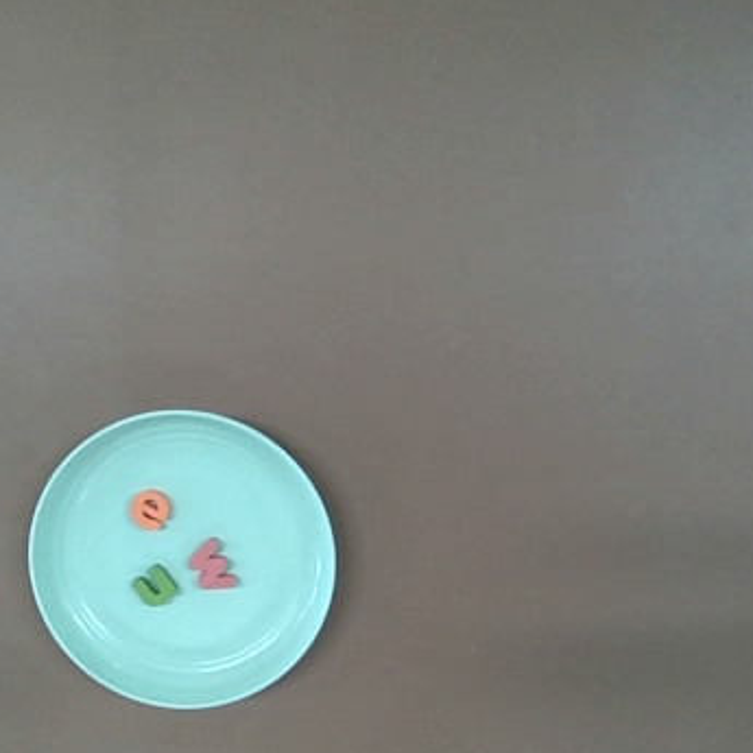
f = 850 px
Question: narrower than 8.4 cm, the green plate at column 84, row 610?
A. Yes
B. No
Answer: B

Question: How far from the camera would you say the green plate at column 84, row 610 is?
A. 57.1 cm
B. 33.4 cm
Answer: A

